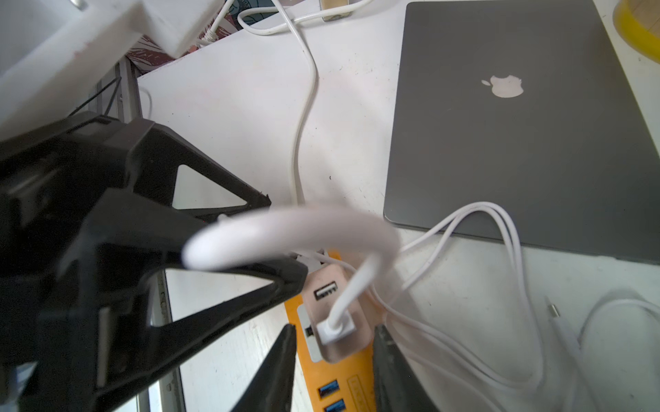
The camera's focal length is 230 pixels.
(1) Give me the range from the camera to pixel 434,332. (in metres) No need to be exact. Return JSON.
Solution: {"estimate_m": 0.17}
(2) So how far away from us is pixel 131,83 in this picture (metres)? No need to be exact. Return JSON.
Solution: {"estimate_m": 0.33}
(3) Let me know the depth of pixel 435,19. (in metres) No need to be exact. Return JSON.
Solution: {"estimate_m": 0.30}
(4) whats closer to the camera pixel 540,111 or pixel 501,288
Return JSON.
Solution: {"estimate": "pixel 501,288"}
(5) Distance from camera to pixel 503,297: does it exceed 0.1 meters? Return JSON.
Solution: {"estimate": true}
(6) Range to pixel 366,339 (metres)? No need to be exact. Return JSON.
Solution: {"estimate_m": 0.11}
(7) How far off is pixel 435,19 from pixel 366,339 (metres)? No need to be exact. Return JSON.
Solution: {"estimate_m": 0.36}
